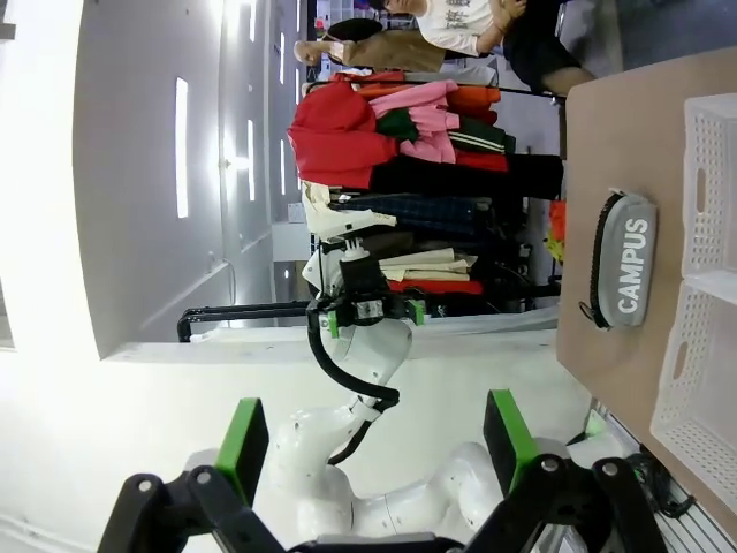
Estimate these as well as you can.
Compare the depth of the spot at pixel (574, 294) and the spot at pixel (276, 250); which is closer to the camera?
The spot at pixel (574, 294).
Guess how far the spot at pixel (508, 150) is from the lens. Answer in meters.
Approx. 1.68 m.
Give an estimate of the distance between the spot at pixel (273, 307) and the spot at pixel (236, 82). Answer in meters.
Approx. 3.10 m.
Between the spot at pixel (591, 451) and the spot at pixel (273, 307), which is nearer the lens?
The spot at pixel (591, 451).
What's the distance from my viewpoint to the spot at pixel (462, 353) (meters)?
Approx. 1.89 m.
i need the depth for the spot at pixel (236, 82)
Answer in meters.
Approx. 4.00 m.
